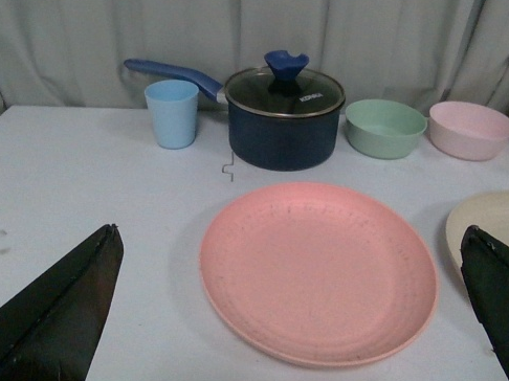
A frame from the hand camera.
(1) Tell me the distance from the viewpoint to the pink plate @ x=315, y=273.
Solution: 42.8 centimeters.
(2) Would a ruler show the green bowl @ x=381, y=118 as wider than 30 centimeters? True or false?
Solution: False.
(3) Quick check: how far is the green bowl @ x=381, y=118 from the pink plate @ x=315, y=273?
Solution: 33.4 centimeters.
